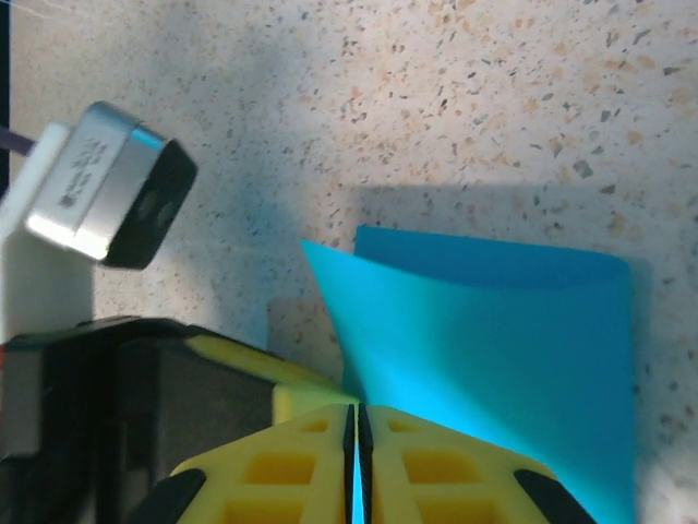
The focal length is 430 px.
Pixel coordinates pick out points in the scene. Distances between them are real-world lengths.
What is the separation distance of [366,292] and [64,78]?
372 millimetres

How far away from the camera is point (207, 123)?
21.2 centimetres

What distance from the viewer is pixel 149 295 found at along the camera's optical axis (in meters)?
0.26

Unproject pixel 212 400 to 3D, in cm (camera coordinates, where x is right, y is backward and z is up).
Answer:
(-3.8, -11.8, -3.7)

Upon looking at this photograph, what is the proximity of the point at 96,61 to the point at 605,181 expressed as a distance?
0.35 metres

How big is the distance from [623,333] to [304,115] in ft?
0.42

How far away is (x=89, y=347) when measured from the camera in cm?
11.1

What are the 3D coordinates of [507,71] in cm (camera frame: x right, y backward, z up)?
(4.2, -11.4, 5.2)

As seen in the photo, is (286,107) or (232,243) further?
(232,243)

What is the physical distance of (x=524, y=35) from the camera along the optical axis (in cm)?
11.1

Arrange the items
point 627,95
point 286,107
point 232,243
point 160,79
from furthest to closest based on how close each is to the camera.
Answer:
point 160,79 > point 232,243 > point 286,107 > point 627,95

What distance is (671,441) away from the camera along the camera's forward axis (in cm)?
9.3

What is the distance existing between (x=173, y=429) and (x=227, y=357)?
2.4 cm

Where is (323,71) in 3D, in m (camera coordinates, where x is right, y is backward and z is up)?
(-0.010, -0.159, 0.073)

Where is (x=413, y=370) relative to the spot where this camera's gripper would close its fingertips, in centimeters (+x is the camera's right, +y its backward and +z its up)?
(1.8, -3.5, 0.3)

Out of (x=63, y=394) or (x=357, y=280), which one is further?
(x=357, y=280)

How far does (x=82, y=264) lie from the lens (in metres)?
0.14

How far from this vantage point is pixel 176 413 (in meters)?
0.12

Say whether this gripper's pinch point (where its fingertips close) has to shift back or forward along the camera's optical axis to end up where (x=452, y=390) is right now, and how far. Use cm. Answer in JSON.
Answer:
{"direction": "forward", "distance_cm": 2.6}

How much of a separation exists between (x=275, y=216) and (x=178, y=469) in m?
0.13

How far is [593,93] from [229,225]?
15.5 cm

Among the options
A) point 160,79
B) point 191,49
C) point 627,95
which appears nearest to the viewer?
point 627,95

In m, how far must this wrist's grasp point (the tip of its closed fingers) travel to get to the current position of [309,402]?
0.04

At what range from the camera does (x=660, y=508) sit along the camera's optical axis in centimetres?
9.4

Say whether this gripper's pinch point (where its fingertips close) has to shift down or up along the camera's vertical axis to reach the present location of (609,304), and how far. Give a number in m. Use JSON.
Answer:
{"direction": "up", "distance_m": 0.026}

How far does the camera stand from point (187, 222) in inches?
8.97

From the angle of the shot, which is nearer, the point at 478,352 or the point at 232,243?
the point at 478,352
